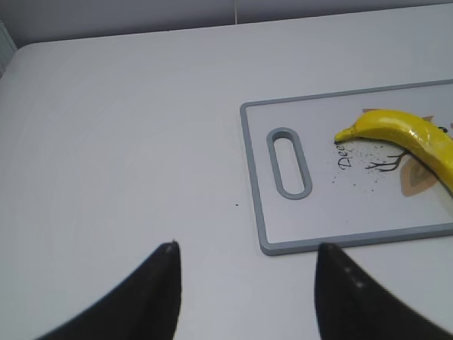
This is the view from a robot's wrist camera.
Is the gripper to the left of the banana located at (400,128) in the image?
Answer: Yes.
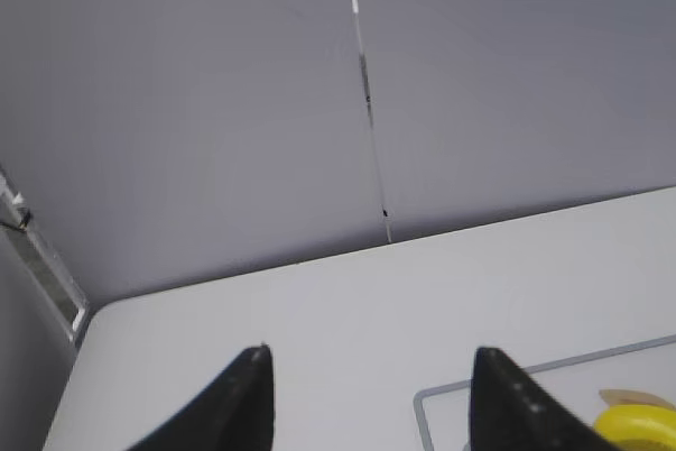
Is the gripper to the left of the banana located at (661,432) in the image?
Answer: Yes.
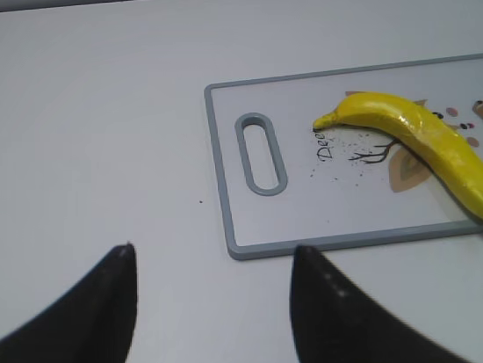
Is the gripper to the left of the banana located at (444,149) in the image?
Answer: Yes.
